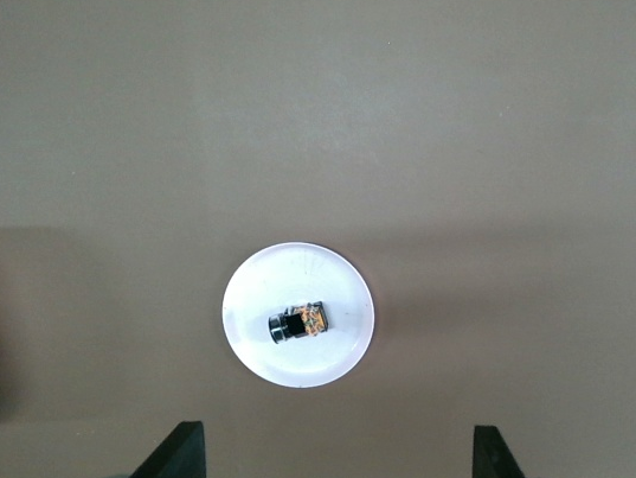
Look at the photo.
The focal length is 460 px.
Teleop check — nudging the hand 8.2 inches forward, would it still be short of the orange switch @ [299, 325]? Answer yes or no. Yes
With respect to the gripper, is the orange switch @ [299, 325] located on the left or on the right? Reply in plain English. Left, judging by the image.
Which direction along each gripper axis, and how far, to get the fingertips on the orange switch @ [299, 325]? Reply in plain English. Go 2.9 inches to the left, 2.0 inches down and 14.8 inches forward.
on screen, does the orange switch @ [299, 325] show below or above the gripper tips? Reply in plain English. The orange switch @ [299, 325] appears above the gripper tips in the photo.
